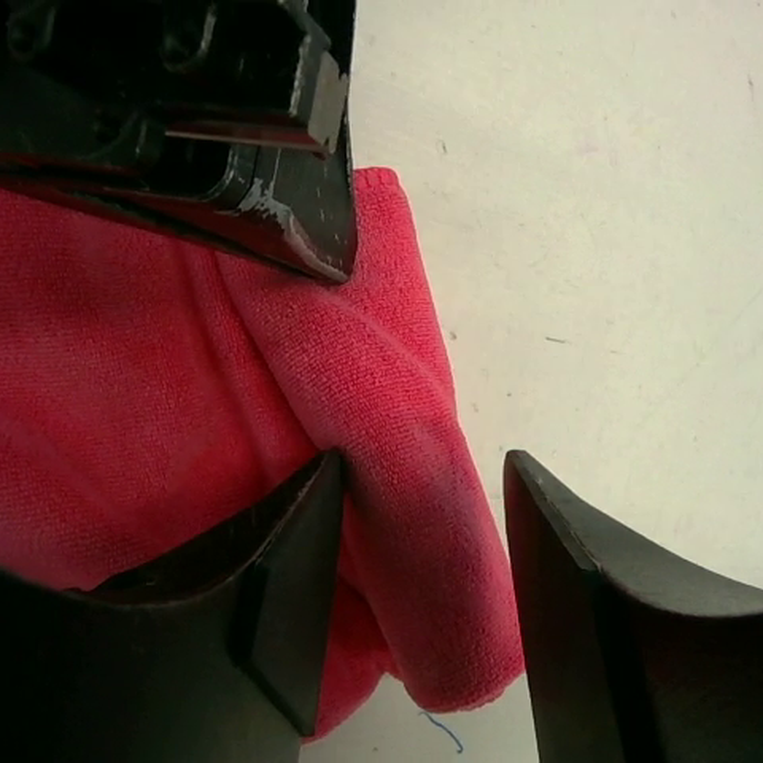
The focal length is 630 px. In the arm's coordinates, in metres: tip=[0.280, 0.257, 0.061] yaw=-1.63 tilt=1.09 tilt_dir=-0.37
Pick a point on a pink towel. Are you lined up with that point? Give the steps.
Pink towel: pixel (118, 382)
Where the gripper would land if it went straight down: (420, 466)
Offset right in the picture ≈ -0.065 m
Offset up in the picture ≈ 0.019 m
Picture right, in the arm's axes = (cos(yaw), sin(yaw)) = (cos(-1.63), sin(-1.63)) = (-0.059, -0.998)
Picture up, in the arm's axes = (-sin(yaw), cos(yaw)) = (0.998, -0.059)
Move = offset right × picture right + offset up × picture up = -0.065 × (-0.059, -0.998) + 0.019 × (0.998, -0.059) = (0.023, 0.064) m
New position = tip + move = (0.280, 0.257) + (0.023, 0.064) = (0.303, 0.321) m
Length of the move = √(0.023² + 0.064²) = 0.068 m
Lined up (within 0.02 m)? 0.068 ≥ 0.02, so no
